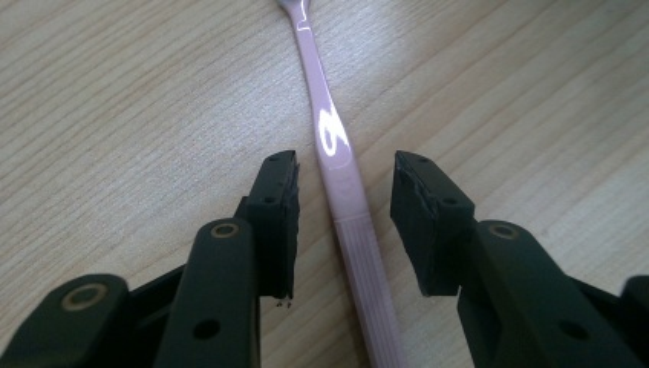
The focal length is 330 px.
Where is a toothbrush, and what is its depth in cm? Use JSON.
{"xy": [339, 167], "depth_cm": 11.4}
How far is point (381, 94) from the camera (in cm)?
11.8
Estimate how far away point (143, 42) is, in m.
0.113
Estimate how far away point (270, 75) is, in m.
0.116
